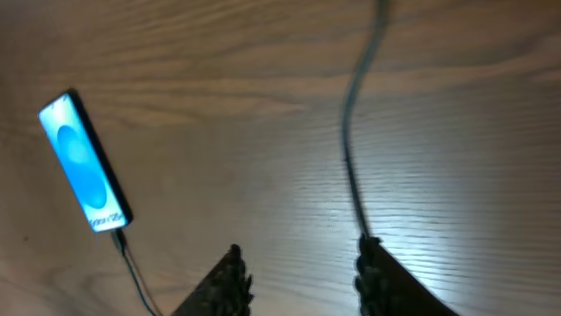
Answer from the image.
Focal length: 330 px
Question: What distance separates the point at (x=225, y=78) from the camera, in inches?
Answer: 10.6 in.

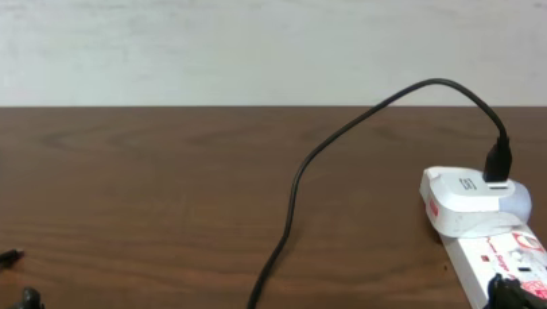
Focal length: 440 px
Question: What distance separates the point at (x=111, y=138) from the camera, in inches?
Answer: 21.7 in.

